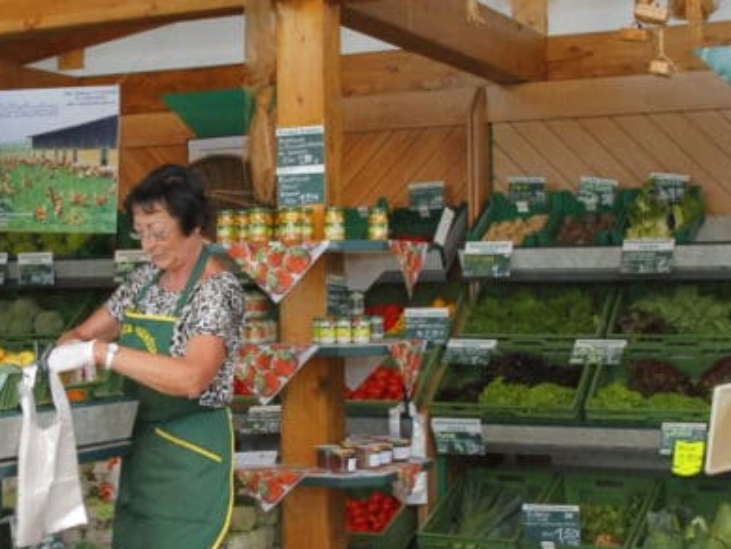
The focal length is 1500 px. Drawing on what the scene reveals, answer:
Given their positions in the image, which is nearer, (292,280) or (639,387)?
(292,280)

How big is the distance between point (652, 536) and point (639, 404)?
0.62 meters

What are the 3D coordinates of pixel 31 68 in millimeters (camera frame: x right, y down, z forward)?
(-2265, -1394, 10039)

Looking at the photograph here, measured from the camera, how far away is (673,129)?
27.5 feet

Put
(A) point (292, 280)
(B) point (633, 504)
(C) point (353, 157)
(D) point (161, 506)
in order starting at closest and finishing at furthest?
(D) point (161, 506) → (A) point (292, 280) → (B) point (633, 504) → (C) point (353, 157)

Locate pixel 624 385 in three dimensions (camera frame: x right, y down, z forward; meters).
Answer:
(1.20, 0.52, 7.18)

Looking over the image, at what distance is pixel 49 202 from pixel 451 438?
7.10 feet

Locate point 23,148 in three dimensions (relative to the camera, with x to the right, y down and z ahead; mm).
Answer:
(-1565, -579, 6777)

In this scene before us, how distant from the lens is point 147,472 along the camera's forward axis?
4.76 m

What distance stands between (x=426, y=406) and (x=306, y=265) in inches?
72.9

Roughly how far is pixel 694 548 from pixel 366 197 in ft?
10.6

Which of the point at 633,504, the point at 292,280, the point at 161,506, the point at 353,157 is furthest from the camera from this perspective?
the point at 353,157

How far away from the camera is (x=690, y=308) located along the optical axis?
294 inches

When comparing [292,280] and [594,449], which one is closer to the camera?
[292,280]

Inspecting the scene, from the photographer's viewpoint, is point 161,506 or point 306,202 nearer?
point 161,506

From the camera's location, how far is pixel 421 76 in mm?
9117

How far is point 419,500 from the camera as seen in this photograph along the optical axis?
616 centimetres

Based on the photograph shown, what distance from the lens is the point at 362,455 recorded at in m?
5.83

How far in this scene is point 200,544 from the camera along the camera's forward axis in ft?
15.4

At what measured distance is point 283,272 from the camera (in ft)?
18.4

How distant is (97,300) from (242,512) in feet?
9.75

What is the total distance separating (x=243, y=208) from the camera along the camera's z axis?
5935 millimetres

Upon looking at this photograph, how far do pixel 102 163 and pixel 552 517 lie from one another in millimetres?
2585
